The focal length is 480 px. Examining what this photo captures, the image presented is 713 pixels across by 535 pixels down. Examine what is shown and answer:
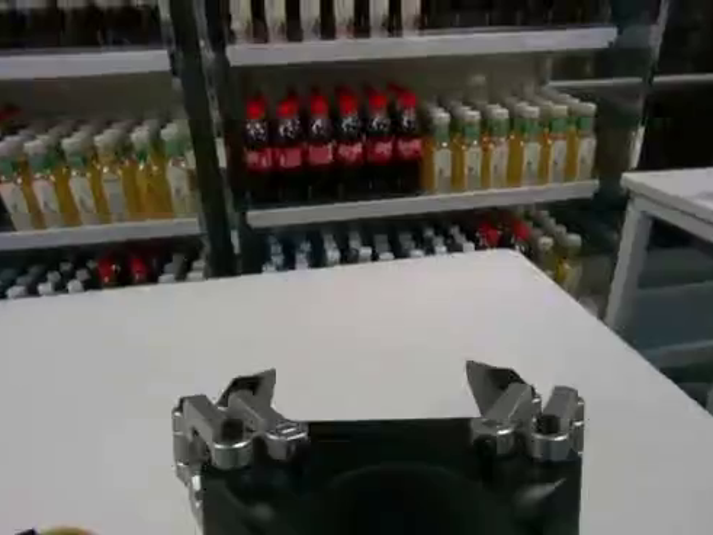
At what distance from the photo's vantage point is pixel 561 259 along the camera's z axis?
128.6 cm

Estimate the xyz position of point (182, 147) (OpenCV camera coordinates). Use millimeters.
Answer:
(-396, -271, 1101)

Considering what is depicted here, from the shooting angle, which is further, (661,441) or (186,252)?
(186,252)

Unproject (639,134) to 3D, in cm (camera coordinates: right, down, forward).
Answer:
(64.6, -30.2, 108.5)

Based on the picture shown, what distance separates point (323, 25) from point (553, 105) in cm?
57.8

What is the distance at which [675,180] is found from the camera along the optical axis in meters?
1.01

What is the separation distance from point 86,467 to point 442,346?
337 millimetres

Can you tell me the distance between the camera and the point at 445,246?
4.159 feet

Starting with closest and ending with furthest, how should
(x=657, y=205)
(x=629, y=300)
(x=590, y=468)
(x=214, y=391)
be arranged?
(x=590, y=468)
(x=214, y=391)
(x=657, y=205)
(x=629, y=300)

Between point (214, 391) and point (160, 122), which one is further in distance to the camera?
point (160, 122)

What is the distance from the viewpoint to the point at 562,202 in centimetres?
140.3

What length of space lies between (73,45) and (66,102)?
0.31m

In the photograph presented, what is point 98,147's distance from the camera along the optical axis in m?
1.07

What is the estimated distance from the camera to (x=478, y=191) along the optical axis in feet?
3.90

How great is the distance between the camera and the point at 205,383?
0.47 meters

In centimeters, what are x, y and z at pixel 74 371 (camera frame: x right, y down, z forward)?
(-28.9, 10.6, 49.1)

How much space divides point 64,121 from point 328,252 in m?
0.77

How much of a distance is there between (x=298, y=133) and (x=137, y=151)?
36.4 cm

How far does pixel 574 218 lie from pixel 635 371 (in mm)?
993

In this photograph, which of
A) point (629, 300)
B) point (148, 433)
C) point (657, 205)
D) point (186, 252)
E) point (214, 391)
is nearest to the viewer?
point (148, 433)

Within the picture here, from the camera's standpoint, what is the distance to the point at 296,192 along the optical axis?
1.17 meters

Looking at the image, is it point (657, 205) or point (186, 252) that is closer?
point (657, 205)

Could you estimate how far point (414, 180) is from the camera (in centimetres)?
119.2
